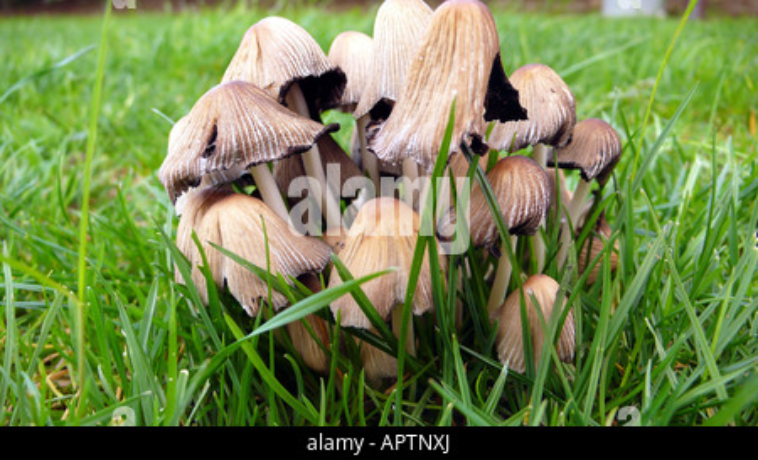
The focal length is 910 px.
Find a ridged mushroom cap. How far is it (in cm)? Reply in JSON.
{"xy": [233, 137], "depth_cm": 24.5}
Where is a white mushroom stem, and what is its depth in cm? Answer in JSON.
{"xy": [315, 164], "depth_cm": 28.3}
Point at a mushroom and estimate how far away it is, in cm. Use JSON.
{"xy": [292, 81], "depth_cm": 26.3}
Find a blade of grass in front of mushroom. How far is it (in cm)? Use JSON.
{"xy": [421, 251], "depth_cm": 24.0}
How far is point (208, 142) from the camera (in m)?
0.248
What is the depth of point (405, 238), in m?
0.256
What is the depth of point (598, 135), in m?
0.277
